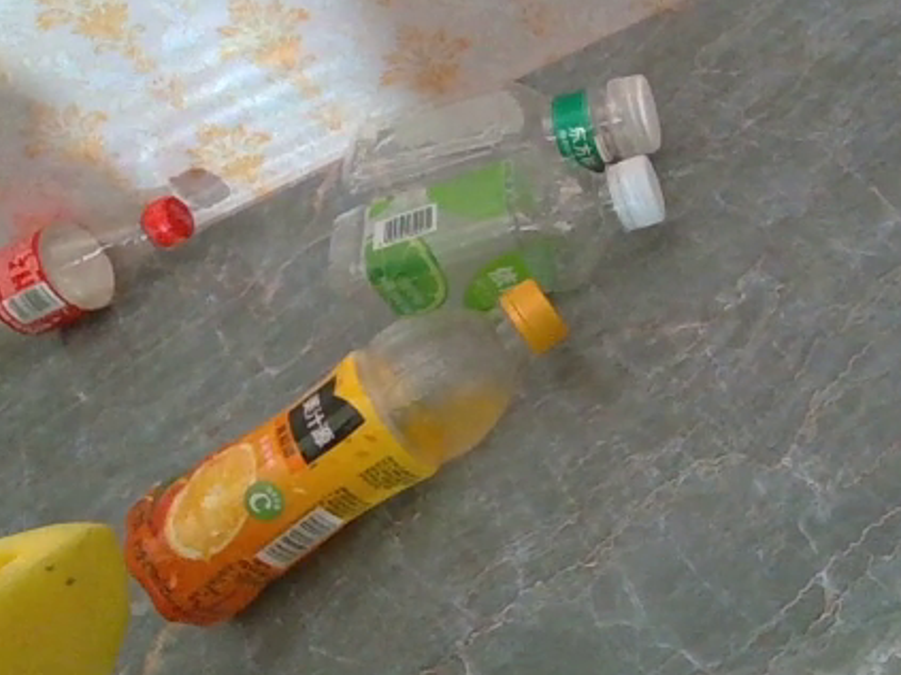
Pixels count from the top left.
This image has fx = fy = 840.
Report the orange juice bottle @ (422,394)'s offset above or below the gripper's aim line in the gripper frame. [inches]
5 inches down.

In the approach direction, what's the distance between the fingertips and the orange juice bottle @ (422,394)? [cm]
~21 centimetres.

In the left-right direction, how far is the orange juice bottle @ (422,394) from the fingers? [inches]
2 inches left.

